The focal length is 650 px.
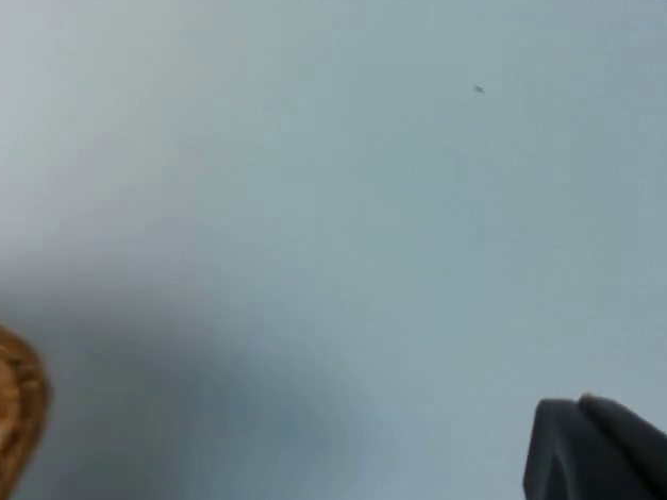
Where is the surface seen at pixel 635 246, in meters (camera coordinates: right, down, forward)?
(0.225, -0.003, 0.488)

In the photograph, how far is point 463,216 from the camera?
47.5cm

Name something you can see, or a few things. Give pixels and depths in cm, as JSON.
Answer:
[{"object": "table", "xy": [205, 359], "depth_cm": 41.3}]

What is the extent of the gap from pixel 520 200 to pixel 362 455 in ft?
0.725

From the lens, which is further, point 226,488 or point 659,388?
point 659,388

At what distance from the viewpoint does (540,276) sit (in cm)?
46.8

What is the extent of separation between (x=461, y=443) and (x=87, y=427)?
23.4 cm

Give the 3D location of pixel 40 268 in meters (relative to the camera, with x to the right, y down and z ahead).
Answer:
(-0.187, 0.012, 0.417)

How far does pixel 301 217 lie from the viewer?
17.95 inches

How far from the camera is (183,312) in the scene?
421mm

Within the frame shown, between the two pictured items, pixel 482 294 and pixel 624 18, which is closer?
pixel 482 294

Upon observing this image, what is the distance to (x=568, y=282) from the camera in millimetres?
470

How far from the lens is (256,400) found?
41.0 cm

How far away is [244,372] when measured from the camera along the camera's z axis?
41.4 cm

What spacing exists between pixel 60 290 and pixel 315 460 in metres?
0.194

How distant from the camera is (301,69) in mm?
496

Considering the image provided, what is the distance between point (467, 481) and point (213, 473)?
0.161 metres
